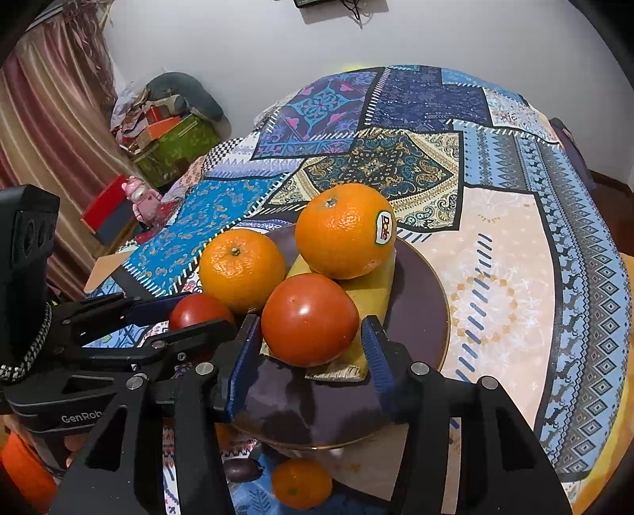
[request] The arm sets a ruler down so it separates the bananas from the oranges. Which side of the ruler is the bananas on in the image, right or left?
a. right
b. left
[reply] a
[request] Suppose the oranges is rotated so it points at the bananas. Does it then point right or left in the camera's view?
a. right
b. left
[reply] a
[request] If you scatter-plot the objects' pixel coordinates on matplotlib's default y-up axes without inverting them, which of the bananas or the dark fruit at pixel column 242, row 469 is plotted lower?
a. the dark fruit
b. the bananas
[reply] b
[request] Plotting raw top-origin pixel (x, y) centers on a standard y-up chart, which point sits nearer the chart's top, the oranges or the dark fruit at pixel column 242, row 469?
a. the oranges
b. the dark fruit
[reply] b
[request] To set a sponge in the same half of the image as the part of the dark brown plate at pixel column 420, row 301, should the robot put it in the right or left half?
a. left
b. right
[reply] b
